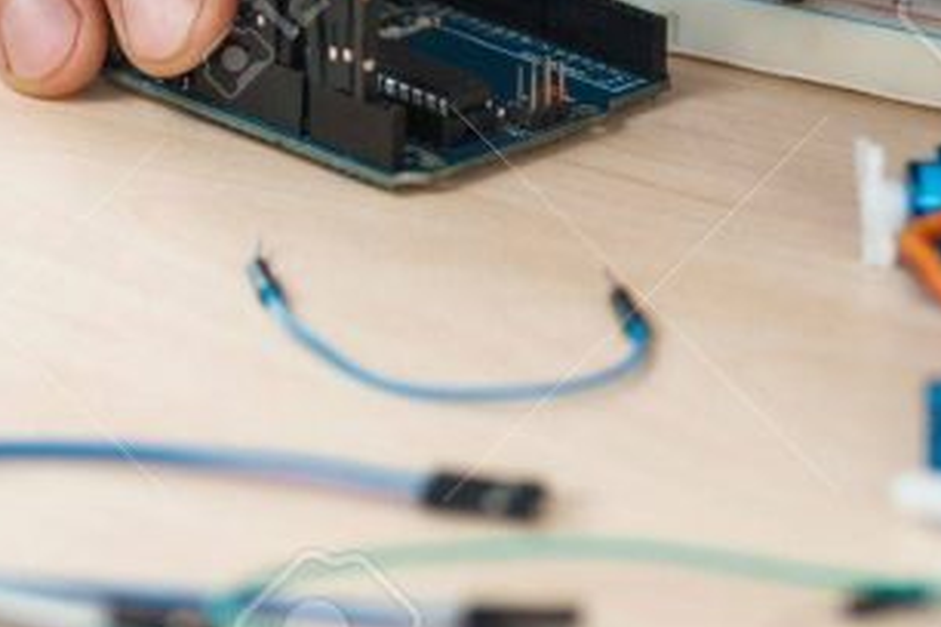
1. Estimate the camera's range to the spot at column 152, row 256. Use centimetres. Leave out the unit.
48.2
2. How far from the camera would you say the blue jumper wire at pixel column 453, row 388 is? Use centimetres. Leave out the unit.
45.2
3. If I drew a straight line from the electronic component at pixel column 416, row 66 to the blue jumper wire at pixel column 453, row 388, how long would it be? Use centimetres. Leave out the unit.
7.7
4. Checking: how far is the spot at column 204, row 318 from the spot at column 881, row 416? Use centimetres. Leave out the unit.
7.7
